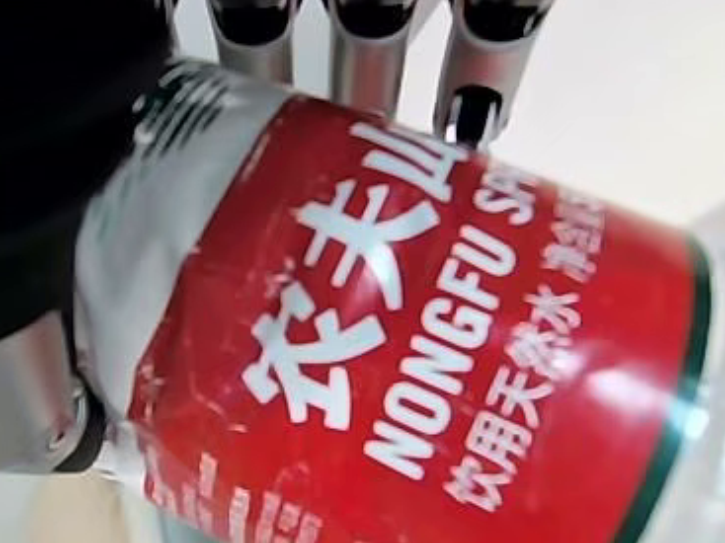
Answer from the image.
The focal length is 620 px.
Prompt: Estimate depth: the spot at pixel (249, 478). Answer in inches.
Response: Roughly 3.2 inches from the viewpoint.

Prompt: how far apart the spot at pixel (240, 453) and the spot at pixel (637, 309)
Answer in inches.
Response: Roughly 2.0 inches.

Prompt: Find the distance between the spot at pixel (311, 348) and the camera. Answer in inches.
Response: Around 3.1 inches.

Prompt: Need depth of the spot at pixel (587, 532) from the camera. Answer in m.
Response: Looks like 0.077 meters.

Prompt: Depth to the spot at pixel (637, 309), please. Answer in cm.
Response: About 8.2 centimeters.

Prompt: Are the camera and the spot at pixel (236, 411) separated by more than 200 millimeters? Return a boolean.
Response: False

